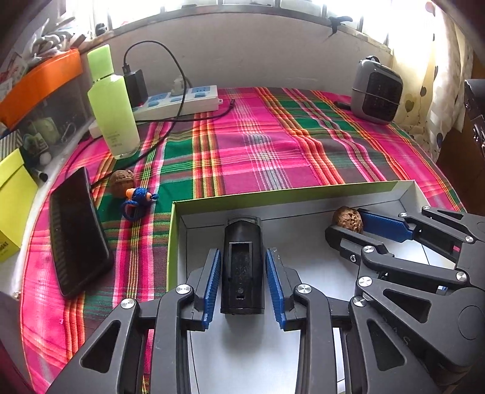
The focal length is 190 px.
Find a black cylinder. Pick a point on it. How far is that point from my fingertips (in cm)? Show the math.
Where the fingertips would meet: pixel (241, 254), depth ≈ 13.1 cm
Black cylinder: pixel (242, 263), depth ≈ 10.7 cm
Forward = object depth − fingertip depth = 10.7 − 13.1 = -2.4 cm
Right of the fingertips ≈ 0.0 cm
Down from the fingertips ≈ -0.1 cm
Distance = √(forward² + right² + down²) = √((-2.4)² + 0.0² + (-0.1)²) = 2.4 cm
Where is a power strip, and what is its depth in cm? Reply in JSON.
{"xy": [198, 104], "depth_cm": 26.4}
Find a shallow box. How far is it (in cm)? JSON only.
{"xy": [290, 194], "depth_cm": 13.1}
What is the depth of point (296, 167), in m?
0.19
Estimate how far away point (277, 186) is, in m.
0.18
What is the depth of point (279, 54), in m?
0.36
